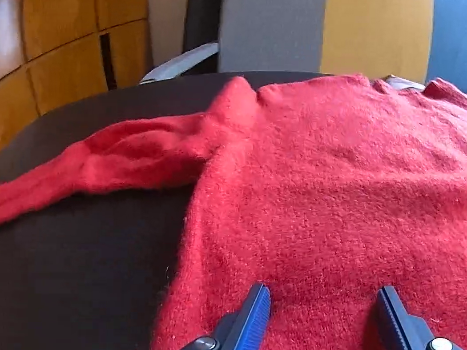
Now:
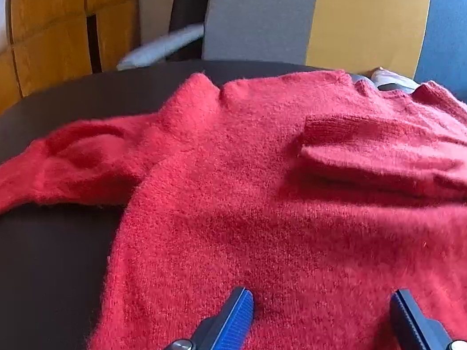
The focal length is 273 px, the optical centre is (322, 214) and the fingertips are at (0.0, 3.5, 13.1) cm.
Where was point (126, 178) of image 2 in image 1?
[192, 158]
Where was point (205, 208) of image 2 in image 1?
[270, 182]
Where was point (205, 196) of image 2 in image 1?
[267, 173]
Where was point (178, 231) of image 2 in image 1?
[248, 199]
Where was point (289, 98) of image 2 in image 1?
[320, 97]
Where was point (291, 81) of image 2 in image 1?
[318, 84]
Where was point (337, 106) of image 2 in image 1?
[363, 103]
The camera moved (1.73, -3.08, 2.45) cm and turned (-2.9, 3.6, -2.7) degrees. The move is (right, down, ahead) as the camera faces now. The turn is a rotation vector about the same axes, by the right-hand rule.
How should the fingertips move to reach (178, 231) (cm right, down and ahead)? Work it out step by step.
Same point in image 1: (248, 199)
Lens distortion: large, but it mostly cancels out here
With the camera's turn undone = (248, 199) rotated by (2.9, -3.6, 2.7) degrees = (230, 181)
Shift in x = 230 − 178 = 52 px
Pixels from centre = 230 − 322 = -92 px
Depth = (focal length × move right − pixels from centre × move ahead) / shift = (273 × 1.73 − (-92) × 2.45) / 52 = (472.29 − (-225.4)) / 52 = 697.69 / 52 = 13.4 cm
Right of the camera ≈ -7.9 cm
Down from the camera ≈ 1.0 cm
From the fingertips = (right, down, depth) − fingertips = (-7.9, 1.0, 13.4) − (0.0, 3.5, 13.1) = (-7.9, -2.5, 0.3) cm
Between the fingers? no
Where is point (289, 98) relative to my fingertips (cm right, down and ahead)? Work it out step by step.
Same point in image 1: (320, 97)
Lens distortion: too large to triangulate
Depth ≈ 24.2 cm
Right of the camera ≈ -3.1 cm
Down from the camera ≈ -11.0 cm
From the fingertips = (right, down, depth) − fingertips = (-3.1, -11.0, 24.2) − (0.0, 3.5, 13.1) = (-3.1, -14.5, 11.1) cm
Between the fingers? no
